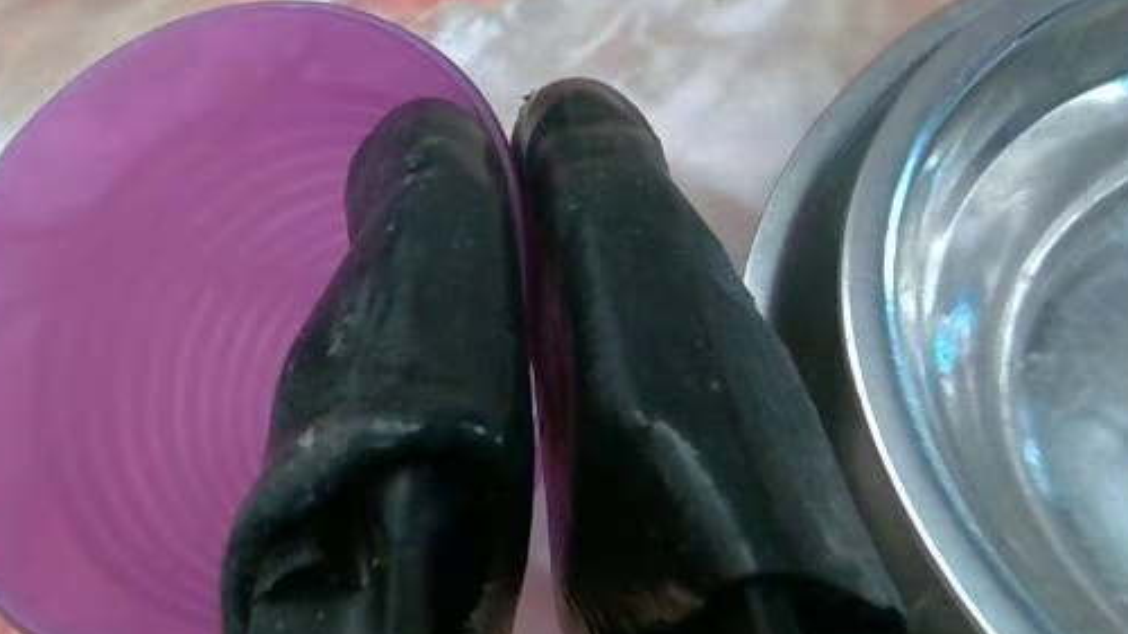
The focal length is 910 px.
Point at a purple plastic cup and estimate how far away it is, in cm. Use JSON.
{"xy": [136, 326], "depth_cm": 13.3}
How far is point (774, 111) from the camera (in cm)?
21.9
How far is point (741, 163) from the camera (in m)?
0.213
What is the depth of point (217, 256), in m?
0.139
